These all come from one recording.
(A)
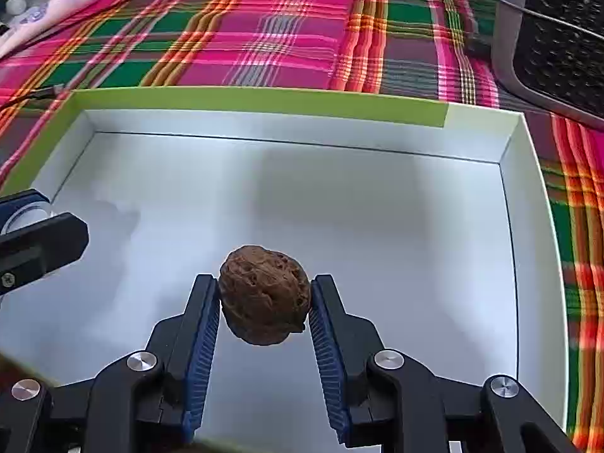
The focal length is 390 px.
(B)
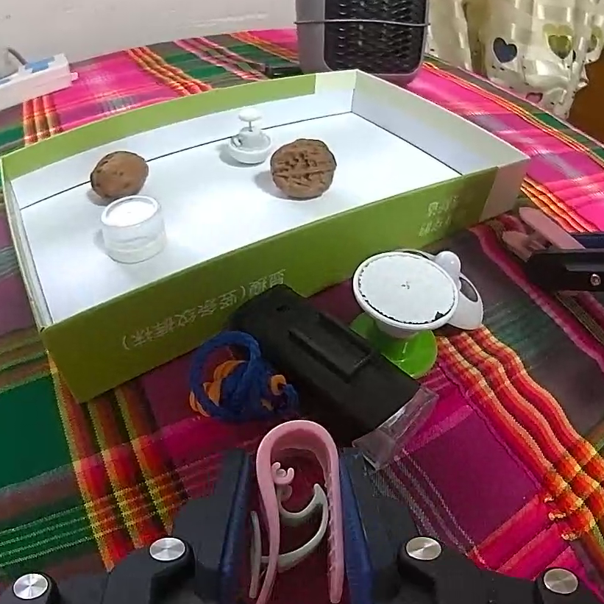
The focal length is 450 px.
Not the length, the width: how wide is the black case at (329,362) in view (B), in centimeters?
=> About 2.5 centimetres
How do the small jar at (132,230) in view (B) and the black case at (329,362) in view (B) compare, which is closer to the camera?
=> The black case
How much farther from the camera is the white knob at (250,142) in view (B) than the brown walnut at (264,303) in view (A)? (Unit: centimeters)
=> 12.0 centimetres
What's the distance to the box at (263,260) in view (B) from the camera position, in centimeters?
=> About 14.3 centimetres
